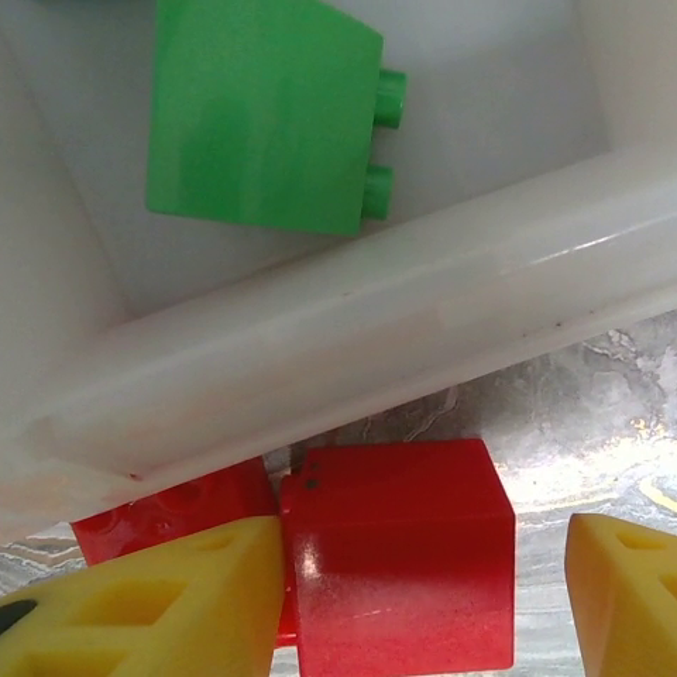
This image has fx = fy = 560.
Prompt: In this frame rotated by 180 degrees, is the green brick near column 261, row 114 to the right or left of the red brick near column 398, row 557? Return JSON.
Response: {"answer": "right"}

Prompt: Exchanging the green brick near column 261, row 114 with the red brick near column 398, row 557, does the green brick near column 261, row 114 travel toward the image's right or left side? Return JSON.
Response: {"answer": "right"}

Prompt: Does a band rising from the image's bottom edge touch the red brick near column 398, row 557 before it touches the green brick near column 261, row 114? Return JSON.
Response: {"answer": "yes"}

